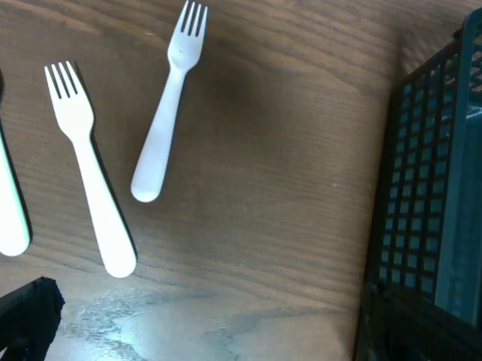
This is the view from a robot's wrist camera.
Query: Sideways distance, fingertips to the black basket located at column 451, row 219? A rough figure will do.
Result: 140 mm right
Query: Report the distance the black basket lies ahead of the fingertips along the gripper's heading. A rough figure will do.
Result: approximately 87 mm
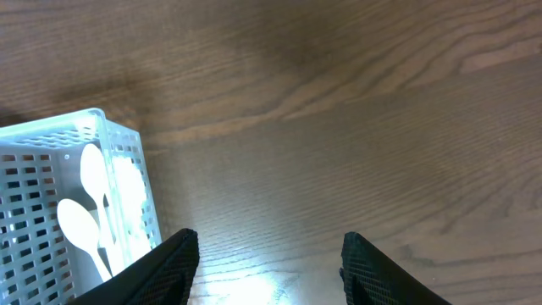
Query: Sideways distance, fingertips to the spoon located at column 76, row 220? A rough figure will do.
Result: 215 mm left
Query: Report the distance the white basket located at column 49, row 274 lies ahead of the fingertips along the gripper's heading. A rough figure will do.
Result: approximately 133 mm
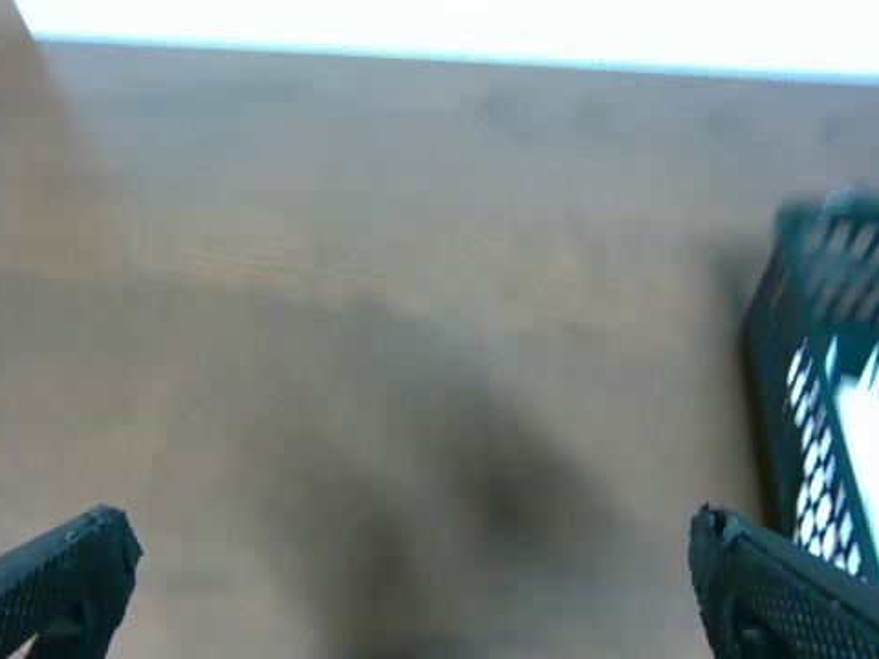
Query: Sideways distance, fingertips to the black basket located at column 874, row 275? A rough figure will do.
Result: 261 mm right
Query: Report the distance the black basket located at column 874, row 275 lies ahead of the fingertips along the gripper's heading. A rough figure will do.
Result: approximately 238 mm
